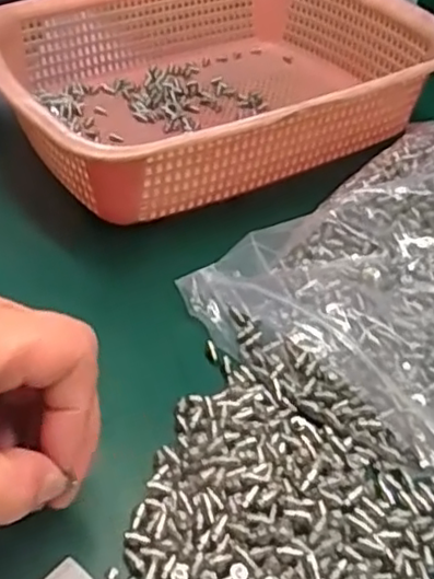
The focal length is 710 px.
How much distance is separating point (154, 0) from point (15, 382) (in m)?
0.392

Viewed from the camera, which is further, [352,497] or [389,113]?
[389,113]

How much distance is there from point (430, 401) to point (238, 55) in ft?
1.151

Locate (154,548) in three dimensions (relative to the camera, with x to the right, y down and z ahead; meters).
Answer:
(-0.024, 0.093, 0.282)

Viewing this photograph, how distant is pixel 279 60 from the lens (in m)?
0.581

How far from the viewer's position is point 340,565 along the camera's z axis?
0.929 feet

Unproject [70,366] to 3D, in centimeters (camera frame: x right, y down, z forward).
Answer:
(-4.9, 2.5, 24.1)

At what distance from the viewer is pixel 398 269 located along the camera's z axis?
38.0 cm

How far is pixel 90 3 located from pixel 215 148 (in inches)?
7.83

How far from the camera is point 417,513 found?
308 millimetres

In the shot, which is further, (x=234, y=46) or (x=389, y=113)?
(x=234, y=46)

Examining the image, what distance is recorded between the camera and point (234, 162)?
413 millimetres

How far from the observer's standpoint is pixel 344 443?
1.063 feet

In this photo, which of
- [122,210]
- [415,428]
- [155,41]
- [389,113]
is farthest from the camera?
[155,41]

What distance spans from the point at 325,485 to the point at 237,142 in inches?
7.38

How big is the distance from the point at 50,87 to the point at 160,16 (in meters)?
0.107

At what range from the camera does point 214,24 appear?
0.577 meters

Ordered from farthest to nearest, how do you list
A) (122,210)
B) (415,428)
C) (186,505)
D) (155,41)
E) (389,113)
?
(155,41)
(389,113)
(122,210)
(415,428)
(186,505)

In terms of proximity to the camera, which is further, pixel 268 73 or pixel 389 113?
pixel 268 73

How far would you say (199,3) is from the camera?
55.7 centimetres

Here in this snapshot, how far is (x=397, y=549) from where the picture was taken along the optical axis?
0.958 ft

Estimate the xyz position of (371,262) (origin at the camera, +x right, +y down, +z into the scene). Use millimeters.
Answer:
(79, -16, 384)

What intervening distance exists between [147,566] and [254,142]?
22.9cm
